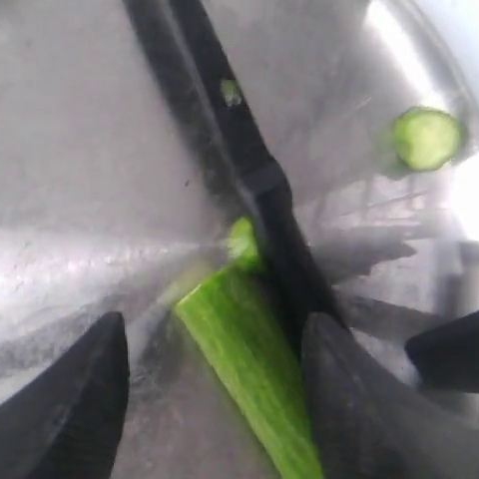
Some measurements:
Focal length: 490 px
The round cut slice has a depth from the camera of 8 inches.
